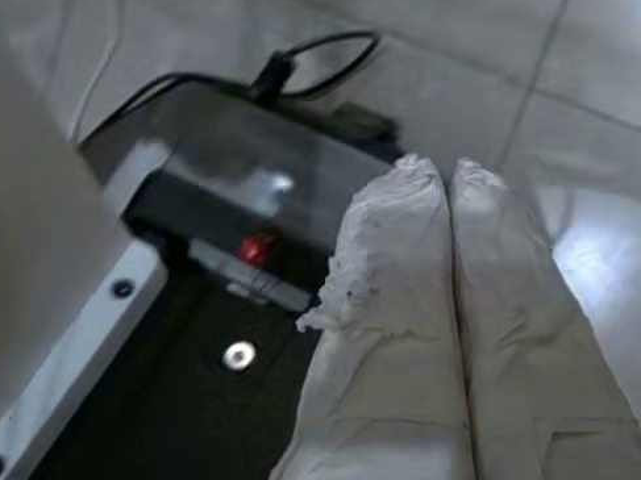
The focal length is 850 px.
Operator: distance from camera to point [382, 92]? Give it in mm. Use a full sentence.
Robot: Point [382, 92] is at a depth of 975 mm.
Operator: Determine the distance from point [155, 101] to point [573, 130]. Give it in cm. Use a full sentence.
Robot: A string stretched from point [155, 101] to point [573, 130] would measure 43.5 cm.
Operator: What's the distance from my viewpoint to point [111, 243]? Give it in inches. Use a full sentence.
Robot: Point [111, 243] appears at a camera distance of 16.1 in.
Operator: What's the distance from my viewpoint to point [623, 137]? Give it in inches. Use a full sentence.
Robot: The camera sees point [623, 137] at a depth of 34.6 in.
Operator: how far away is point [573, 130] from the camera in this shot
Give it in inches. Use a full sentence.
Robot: The camera sees point [573, 130] at a depth of 35.4 in.
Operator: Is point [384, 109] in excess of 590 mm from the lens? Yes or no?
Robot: yes
